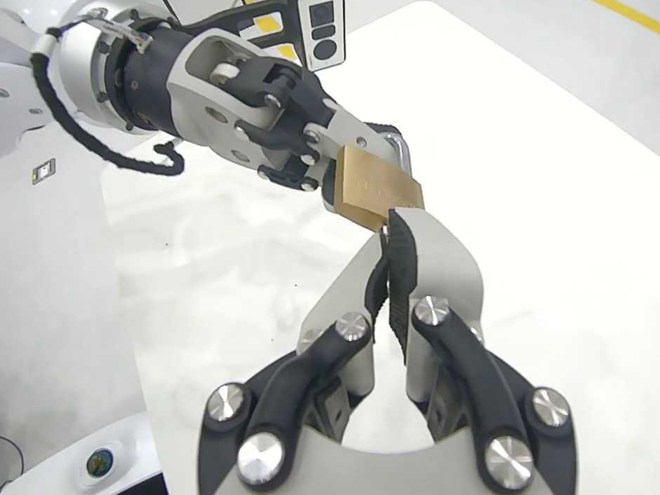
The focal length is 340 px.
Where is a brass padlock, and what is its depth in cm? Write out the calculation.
Pixel: (378, 190)
Opposite edges: (361, 226), (389, 162)
Size in pixels = √((389 - 361)² + (226 - 162)²) = 70 px
Real size ≈ 3.8 cm
Depth = focal length × real size / size in pixels = 340 × 3.8 / 70 = 18.5 cm
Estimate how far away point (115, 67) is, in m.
0.167
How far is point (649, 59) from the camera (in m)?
1.453
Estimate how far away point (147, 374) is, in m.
0.333
